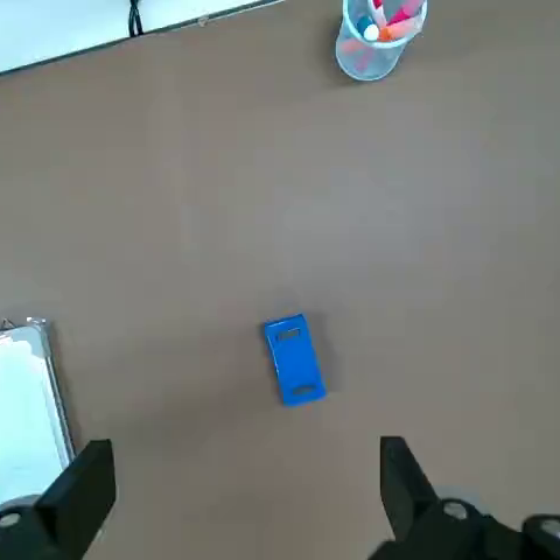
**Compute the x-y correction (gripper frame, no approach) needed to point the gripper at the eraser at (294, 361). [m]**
Right by 0.030 m, down by 0.089 m

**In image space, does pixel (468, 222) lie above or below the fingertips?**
Above

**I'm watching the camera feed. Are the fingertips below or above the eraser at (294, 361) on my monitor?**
Below

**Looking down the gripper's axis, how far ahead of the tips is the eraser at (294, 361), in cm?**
39.4 cm

